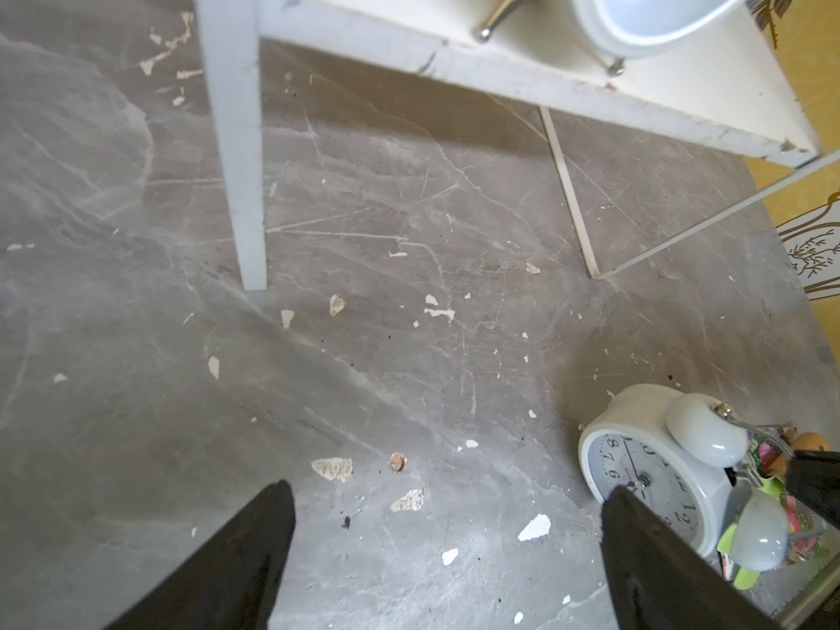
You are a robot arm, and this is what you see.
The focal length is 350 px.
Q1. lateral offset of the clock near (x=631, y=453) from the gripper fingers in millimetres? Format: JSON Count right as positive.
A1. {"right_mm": 118}

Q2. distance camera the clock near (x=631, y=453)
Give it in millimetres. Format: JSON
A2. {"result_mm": 216}

